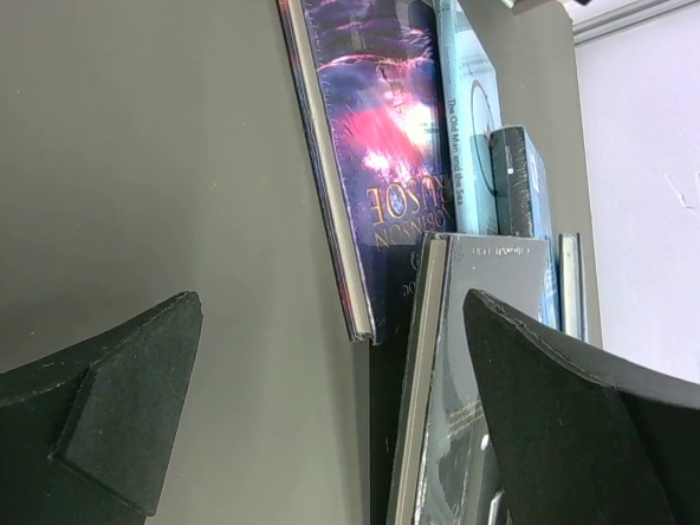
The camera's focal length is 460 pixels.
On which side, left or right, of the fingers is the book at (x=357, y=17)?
For the book at (x=357, y=17), it's right.
